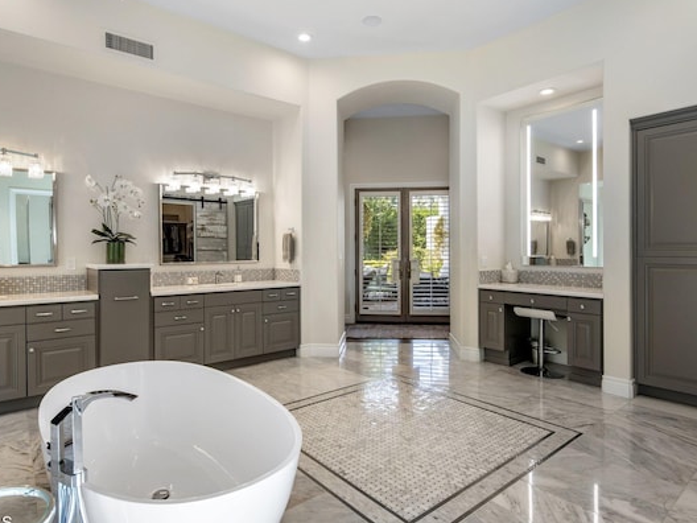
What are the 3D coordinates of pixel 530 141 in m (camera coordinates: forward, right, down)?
(5.14, 2.10, -1.39)

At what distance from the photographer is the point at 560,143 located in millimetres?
4890

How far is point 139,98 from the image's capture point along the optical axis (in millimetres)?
4624

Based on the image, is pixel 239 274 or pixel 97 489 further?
pixel 239 274

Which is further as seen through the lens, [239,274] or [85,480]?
[239,274]

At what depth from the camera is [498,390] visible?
407 centimetres

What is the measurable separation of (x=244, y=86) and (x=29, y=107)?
6.60ft

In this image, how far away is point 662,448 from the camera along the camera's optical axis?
112 inches

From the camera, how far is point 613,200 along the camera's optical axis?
3.94 metres

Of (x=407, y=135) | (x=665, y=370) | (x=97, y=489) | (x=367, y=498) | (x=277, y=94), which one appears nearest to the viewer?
(x=97, y=489)

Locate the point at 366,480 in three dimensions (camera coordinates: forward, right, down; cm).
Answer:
(245, 10, 123)

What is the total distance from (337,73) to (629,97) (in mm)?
3013

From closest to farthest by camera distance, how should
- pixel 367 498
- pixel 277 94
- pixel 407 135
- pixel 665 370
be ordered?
1. pixel 367 498
2. pixel 665 370
3. pixel 277 94
4. pixel 407 135

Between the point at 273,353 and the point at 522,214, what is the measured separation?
3.35 meters

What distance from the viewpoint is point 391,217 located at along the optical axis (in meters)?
7.77

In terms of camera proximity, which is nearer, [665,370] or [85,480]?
[85,480]

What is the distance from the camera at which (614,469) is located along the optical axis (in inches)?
101

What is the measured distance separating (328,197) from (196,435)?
10.6 feet

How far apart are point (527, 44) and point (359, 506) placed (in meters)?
4.52

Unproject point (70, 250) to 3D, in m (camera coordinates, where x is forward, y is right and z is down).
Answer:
(4.19, -2.70, -0.11)

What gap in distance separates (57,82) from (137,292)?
2142 millimetres

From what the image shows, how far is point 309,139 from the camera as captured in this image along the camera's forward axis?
5296 mm

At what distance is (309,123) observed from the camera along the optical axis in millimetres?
5291
